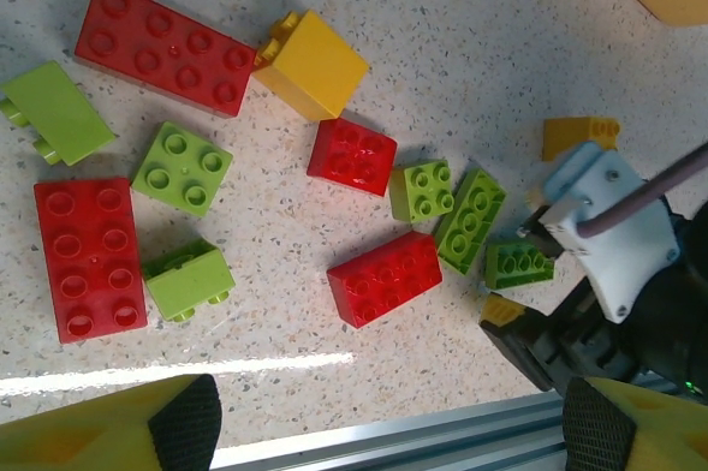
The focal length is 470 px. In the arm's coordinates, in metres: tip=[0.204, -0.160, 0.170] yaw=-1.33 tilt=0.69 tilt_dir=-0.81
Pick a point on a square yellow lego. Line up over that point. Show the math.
Square yellow lego: at (308, 66)
Where the gripper would land: (216, 271)
Offset right in the picture ≈ 0.043 m
Offset up in the picture ≈ 0.088 m
Picture right, in the arm's axes = (cos(yaw), sin(yaw)) = (cos(-1.33), sin(-1.33)) = (0.238, -0.971)
Picture up, in the arm's axes = (-sin(yaw), cos(yaw)) = (0.971, 0.238)
Move = offset right × picture right + offset up × picture up = 0.043 × (0.238, -0.971) + 0.088 × (0.971, 0.238) = (0.096, -0.021) m
Target = tip + move = (0.204, -0.160) + (0.096, -0.021) = (0.300, -0.181) m
Distance to move = √(0.096² + (-0.021)²) = 0.098 m
Already lined up (within 0.02 m)? 0.098 ≥ 0.02, so no
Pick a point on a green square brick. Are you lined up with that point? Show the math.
Green square brick: at (183, 171)
Where the gripper would land: (216, 271)
Offset right in the picture ≈ -0.009 m
Offset up in the picture ≈ 0.042 m
Picture right, in the arm's axes = (cos(yaw), sin(yaw)) = (cos(-1.33), sin(-1.33)) = (0.238, -0.971)
Picture up, in the arm's axes = (-sin(yaw), cos(yaw)) = (0.971, 0.238)
Move = offset right × picture right + offset up × picture up = -0.009 × (0.238, -0.971) + 0.042 × (0.971, 0.238) = (0.039, 0.019) m
Target = tip + move = (0.204, -0.160) + (0.039, 0.019) = (0.243, -0.141) m
Distance to move = √(0.039² + 0.019²) = 0.043 m
Lined up (within 0.02 m)? 0.043 ≥ 0.02, so no
